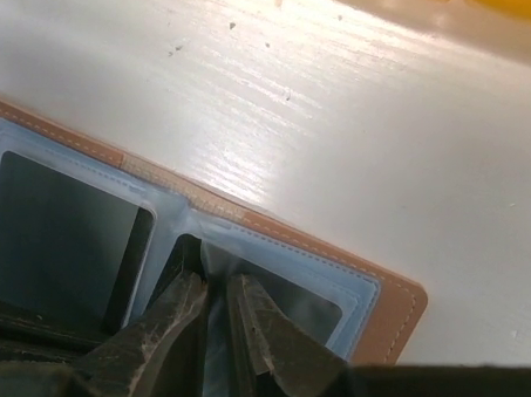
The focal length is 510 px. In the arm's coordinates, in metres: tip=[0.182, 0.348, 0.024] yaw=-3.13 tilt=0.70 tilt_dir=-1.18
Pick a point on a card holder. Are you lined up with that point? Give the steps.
Card holder: pixel (77, 224)
Where the gripper would land, going straight down: (221, 278)
Gap right in the picture ≈ -0.050 m
Gap up in the picture ≈ 0.013 m
Picture right, in the arm's axes = (cos(yaw), sin(yaw)) = (cos(-3.13), sin(-3.13)) = (-1.000, -0.012)
Picture up, in the arm's axes = (-sin(yaw), cos(yaw)) = (0.012, -1.000)
Move = gap right · picture right + gap up · picture up = -0.050 · (-1.000, -0.012) + 0.013 · (0.012, -1.000) = (0.050, -0.012) m
Target = tip + move = (0.182, 0.348) + (0.050, -0.012) = (0.232, 0.336) m
Length of the move = √(0.050² + (-0.012)²) = 0.051 m
Lined up (within 0.02 m)? 0.051 ≥ 0.02, so no
